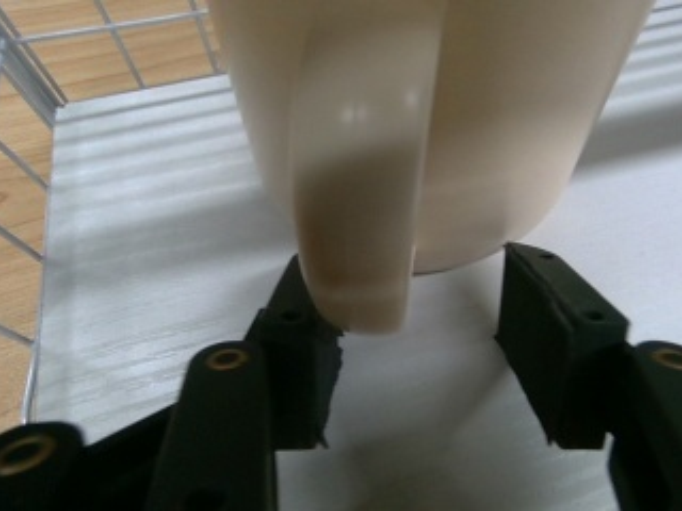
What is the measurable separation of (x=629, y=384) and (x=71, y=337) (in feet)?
0.389

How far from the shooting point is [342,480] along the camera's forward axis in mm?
96

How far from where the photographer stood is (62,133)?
150mm

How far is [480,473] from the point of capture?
92mm

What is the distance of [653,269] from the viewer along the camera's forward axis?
11.1 centimetres

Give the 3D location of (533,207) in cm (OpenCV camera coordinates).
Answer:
(4.0, -1.0, 9.2)

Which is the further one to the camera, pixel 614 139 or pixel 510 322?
pixel 614 139

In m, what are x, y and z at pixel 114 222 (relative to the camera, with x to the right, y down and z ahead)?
(-0.062, -0.009, 0.132)

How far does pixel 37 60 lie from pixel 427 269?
0.142 meters

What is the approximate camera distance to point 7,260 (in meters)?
0.147

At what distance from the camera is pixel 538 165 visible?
0.257ft

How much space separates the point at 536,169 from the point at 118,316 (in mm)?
102

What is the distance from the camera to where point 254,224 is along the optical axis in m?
0.128

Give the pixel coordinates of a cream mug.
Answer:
(425, 128)

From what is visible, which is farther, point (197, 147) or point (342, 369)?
point (197, 147)

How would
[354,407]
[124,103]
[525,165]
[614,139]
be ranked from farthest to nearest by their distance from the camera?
[124,103] > [614,139] > [354,407] > [525,165]

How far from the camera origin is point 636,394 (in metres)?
0.059

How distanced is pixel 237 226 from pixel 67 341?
0.049 metres
